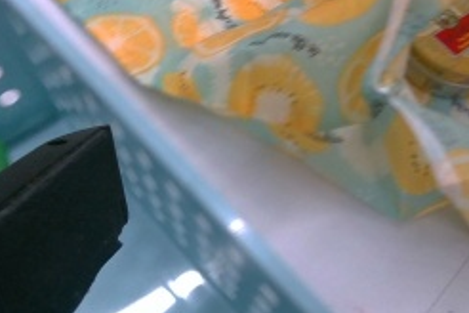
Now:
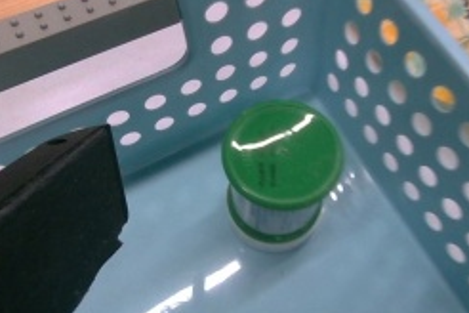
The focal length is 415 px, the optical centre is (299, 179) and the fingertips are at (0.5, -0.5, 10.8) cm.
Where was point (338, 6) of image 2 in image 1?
[10, 32]
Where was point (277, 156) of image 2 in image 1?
out of view
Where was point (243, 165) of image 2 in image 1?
out of view
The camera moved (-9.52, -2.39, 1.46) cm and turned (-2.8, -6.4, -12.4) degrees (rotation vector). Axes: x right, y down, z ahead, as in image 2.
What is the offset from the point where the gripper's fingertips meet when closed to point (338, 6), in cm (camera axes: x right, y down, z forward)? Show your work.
Match in image 1: (10, 32)
Lens distortion: small
Without the rotation = (10, 32) rotated by (2.8, 6.4, 12.4) degrees = (106, -33)
Parallax in x = 106 - 338 = -232 px
Pixels from centre = 106 - 299 = -193 px
Depth = (focal length × move right - pixels from centre × move ahead) / parallax = (415 × (-9.52) - (-193) × 1.46) / (-232) = (-3950.8 - (-281.78)) / (-232) = -3669.02 / (-232) = 15.8 cm
Right of the camera = (x - centre x) × depth / focal length = (338 - 299) × 15.8 / 415 = 1.5 cm
Down from the camera = (y - centre y) × depth / focal length = (6 - 179) × 15.8 / 415 = -6.6 cm
Offset = (right, down, depth) - fingertips = (1.5, -6.6, 15.8) - (0.5, -0.5, 10.8) = (1.0, -6.1, 5.0) cm
Would the fingertips close on that exact spot? no
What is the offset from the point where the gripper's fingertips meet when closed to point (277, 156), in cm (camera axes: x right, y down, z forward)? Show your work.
Match in image 1: out of view, so can't triangulate
Depth by eye ≈ 13.4 cm
Right of the camera = (x - centre x) × depth / focal length = (277 - 299) × 13.4 / 415 = -0.7 cm
Down from the camera = (y - centre y) × depth / focal length = (156 - 179) × 13.4 / 415 = -0.7 cm
Offset = (right, down, depth) - fingertips = (-0.7, -0.7, 13.4) - (0.5, -0.5, 10.8) = (-1.2, -0.2, 2.6) cm
Would the fingertips close on that exact spot? no
